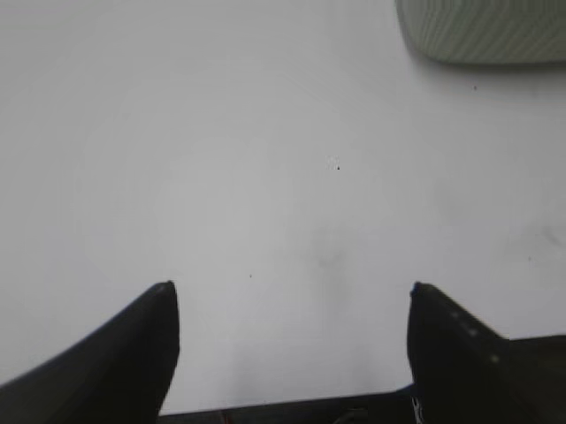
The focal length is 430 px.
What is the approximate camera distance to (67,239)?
0.311 m

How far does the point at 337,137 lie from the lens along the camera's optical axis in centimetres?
34.6

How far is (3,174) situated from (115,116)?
0.297ft

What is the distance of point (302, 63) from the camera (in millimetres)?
371

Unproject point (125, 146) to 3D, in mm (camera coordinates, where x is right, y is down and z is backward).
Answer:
(-122, -40, -338)

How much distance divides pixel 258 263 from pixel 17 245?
0.170m

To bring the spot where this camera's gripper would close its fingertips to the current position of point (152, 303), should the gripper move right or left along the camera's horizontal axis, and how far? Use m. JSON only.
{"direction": "left", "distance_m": 0.033}

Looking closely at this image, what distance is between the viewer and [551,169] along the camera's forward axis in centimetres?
34.3

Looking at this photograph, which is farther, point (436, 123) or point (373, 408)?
point (436, 123)

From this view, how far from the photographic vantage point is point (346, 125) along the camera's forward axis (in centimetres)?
35.0

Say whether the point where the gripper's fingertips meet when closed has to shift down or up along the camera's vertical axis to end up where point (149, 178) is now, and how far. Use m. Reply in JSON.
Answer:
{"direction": "up", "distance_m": 0.049}

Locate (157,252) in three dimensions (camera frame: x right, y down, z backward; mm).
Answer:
(-89, 39, -310)

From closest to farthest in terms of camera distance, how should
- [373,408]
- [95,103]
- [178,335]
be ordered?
[178,335], [373,408], [95,103]

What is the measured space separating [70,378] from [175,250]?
241 mm

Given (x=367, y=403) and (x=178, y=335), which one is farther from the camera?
(x=367, y=403)

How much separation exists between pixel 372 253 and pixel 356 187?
0.171 ft

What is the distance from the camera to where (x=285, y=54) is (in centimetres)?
37.4

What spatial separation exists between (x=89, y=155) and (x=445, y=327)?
0.307m

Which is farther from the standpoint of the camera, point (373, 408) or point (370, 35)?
point (370, 35)

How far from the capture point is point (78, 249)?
12.15 inches

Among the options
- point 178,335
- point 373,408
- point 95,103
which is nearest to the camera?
point 178,335

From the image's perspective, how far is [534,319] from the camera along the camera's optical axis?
0.987 ft

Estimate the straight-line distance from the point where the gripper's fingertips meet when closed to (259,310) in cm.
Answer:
18.4

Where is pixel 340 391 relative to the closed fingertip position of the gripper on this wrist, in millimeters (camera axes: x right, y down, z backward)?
(34, 89, -161)

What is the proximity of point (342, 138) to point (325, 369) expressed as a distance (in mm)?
172

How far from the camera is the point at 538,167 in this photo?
1.126 feet

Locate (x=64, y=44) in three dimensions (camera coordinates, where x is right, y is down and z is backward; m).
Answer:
(-0.184, -0.129, -0.369)
